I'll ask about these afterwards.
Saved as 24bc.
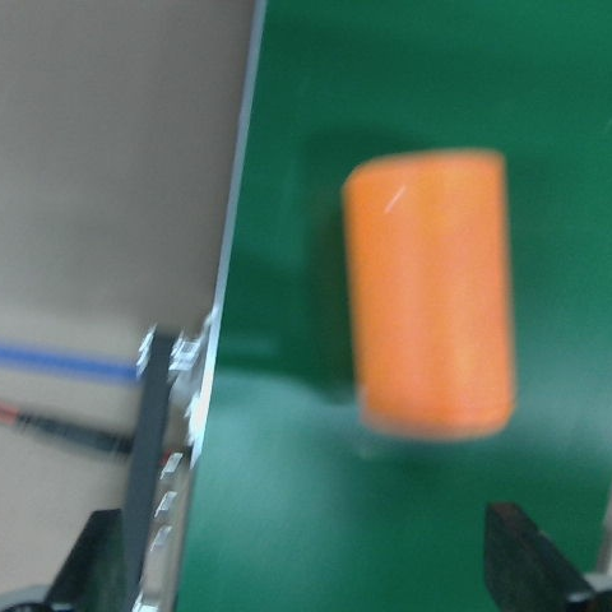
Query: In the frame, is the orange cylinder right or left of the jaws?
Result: right
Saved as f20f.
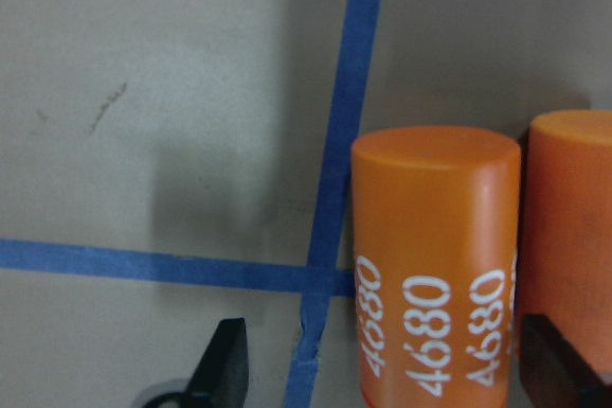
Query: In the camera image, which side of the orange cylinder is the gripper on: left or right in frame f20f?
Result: left
